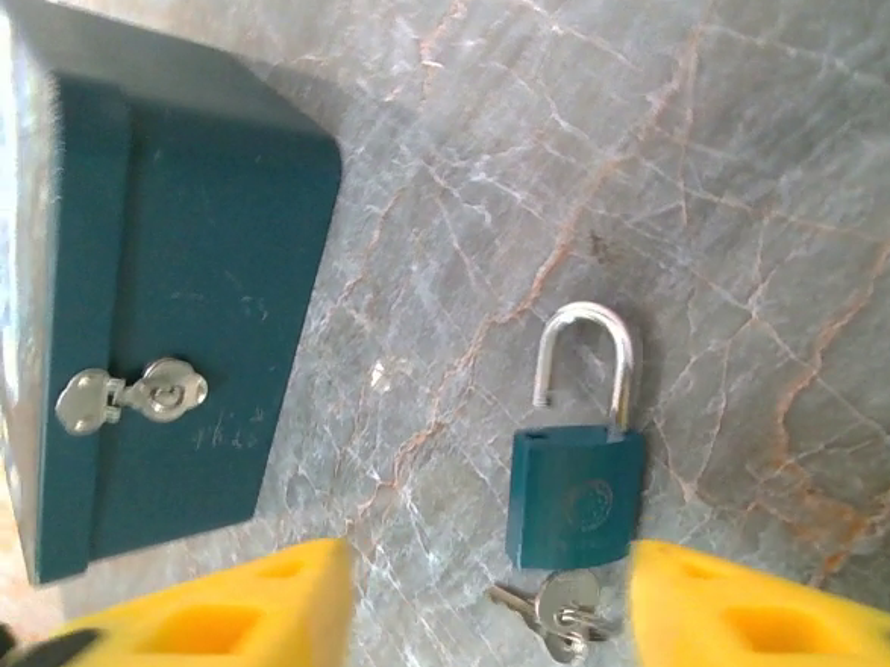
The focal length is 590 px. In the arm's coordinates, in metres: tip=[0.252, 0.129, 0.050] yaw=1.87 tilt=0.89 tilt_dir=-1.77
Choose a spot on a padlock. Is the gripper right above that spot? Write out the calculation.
Padlock: at (569, 499)
Going straight down, the gripper lands at: (594, 526)
Offset right in the picture ≈ -0.004 m
Offset up in the picture ≈ 0.005 m
Picture right, in the arm's axes = (cos(yaw), sin(yaw)) = (cos(1.87), sin(1.87)) = (-0.295, 0.956)
Picture up, in the arm's axes = (-sin(yaw), cos(yaw)) = (-0.956, -0.295)
Move = offset right × picture right + offset up × picture up = -0.004 × (-0.295, 0.956) + 0.005 × (-0.956, -0.295) = (-0.004, -0.005) m
Target = tip + move = (0.252, 0.129) + (-0.004, -0.005) = (0.248, 0.124) m
Distance to move = √((-0.004)² + (-0.005)²) = 0.006 m
Lined up (within 0.02 m)? 0.006 < 0.02, so yes
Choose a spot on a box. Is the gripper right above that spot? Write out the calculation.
Box: at (167, 335)
Going straight down, the gripper lands at: (594, 526)
Offset right in the picture ≈ -0.129 m
Offset up in the picture ≈ 0.033 m
Picture right, in the arm's axes = (cos(yaw), sin(yaw)) = (cos(1.87), sin(1.87)) = (-0.295, 0.956)
Picture up, in the arm's axes = (-sin(yaw), cos(yaw)) = (-0.956, -0.295)
Move = offset right × picture right + offset up × picture up = -0.129 × (-0.295, 0.956) + 0.033 × (-0.956, -0.295) = (0.007, -0.133) m
Target = tip + move = (0.252, 0.129) + (0.007, -0.133) = (0.259, -0.004) m
Distance to move = √(0.007² + (-0.133)²) = 0.133 m
Lined up (within 0.02 m)? 0.133 ≥ 0.02, so no
